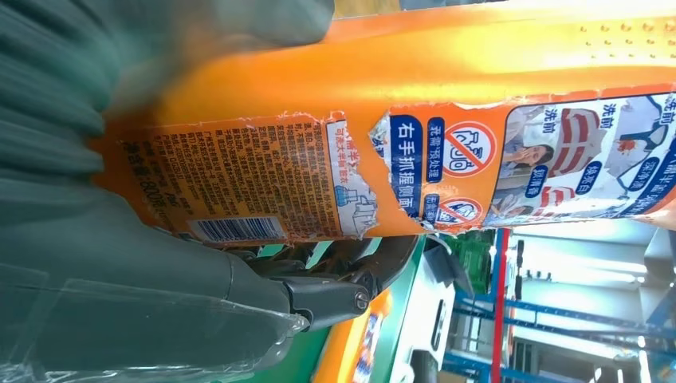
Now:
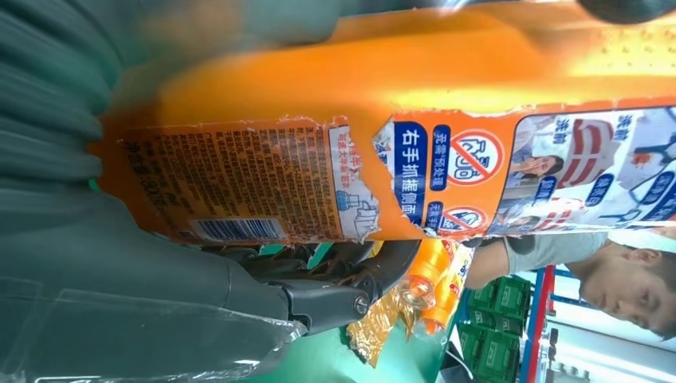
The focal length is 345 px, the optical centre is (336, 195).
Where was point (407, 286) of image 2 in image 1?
hidden
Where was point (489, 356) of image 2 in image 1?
[464, 263]
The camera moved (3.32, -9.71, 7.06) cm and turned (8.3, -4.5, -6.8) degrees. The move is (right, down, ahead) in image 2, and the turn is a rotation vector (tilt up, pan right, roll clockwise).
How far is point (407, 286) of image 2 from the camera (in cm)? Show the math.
Same point in image 1: hidden, so can't triangulate
Estimated depth ~ 51.8 cm
